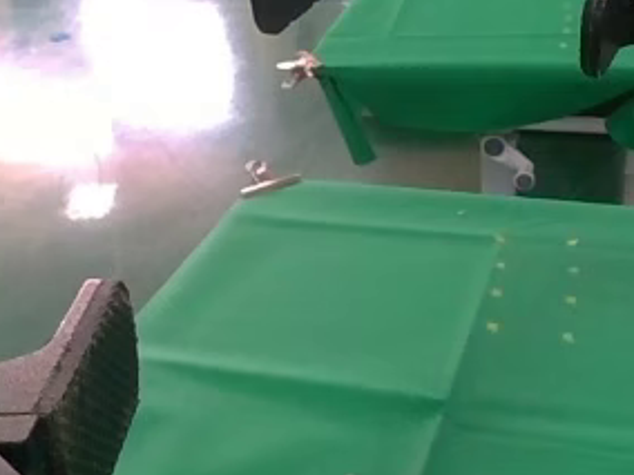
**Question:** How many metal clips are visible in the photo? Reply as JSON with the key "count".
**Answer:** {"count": 2}

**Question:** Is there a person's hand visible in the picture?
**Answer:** No, there isn't one.

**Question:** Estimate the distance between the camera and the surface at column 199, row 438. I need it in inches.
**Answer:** Its depth is about 31.2 inches.

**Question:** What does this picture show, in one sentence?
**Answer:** Two surfaces covered in creased green cloth held by metal clips stand above a shiny floor with bright light reflections, with dark gripper parts at the edges of the view.

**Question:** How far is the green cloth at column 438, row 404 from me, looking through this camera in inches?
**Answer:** It's roughly 32.4 inches from the lens.

